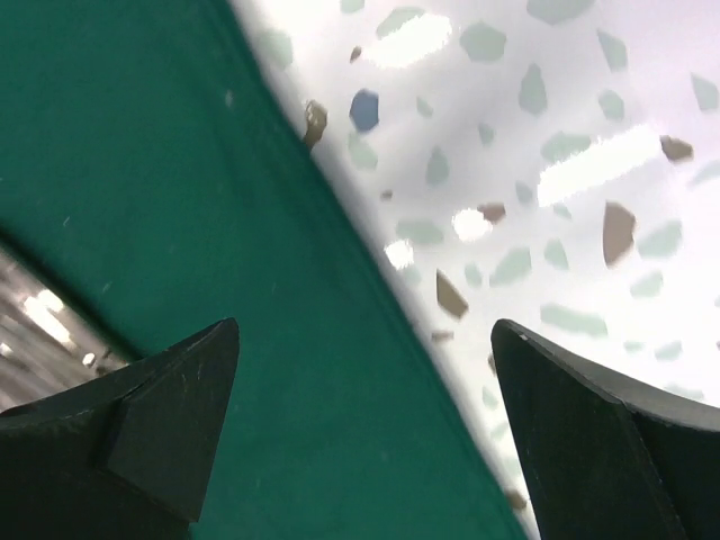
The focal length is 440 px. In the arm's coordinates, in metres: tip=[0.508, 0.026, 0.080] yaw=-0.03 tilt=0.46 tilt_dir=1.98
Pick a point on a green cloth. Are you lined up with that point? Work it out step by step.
Green cloth: pixel (178, 208)
Where the gripper would land: (394, 257)
Gap right in the image ≈ -0.104 m
Gap up in the image ≈ 0.019 m
Image right, in the arm's axes = (cos(yaw), sin(yaw)) = (cos(-0.03), sin(-0.03)) = (1.000, -0.030)
Image up, in the arm's axes = (-sin(yaw), cos(yaw)) = (0.030, 1.000)
Move = gap right · image right + gap up · image up = -0.104 · (1.000, -0.030) + 0.019 · (0.030, 1.000) = (-0.103, 0.022) m
Target = tip + move = (0.508, 0.026) + (-0.103, 0.022) = (0.405, 0.048) m
Distance to move = √((-0.103)² + 0.022²) = 0.105 m
Lined up (within 0.02 m)? 0.105 ≥ 0.02, so no
